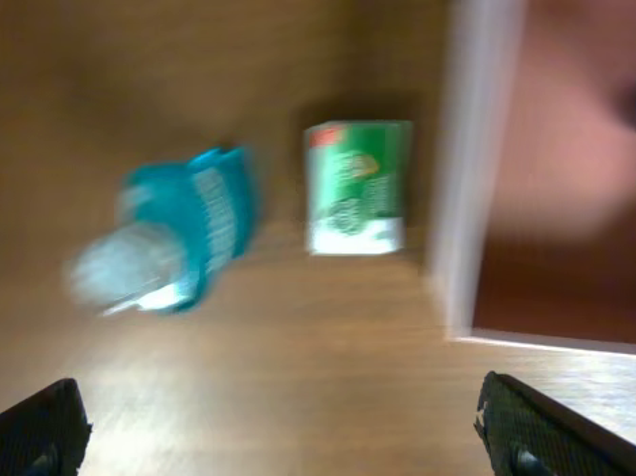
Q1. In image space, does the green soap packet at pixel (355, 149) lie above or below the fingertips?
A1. above

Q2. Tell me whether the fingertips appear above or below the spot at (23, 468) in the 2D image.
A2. above

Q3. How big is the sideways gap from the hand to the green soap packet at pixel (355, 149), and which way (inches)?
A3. 1.7 inches right

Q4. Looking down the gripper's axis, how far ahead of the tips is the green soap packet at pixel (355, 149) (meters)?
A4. ~0.216 meters

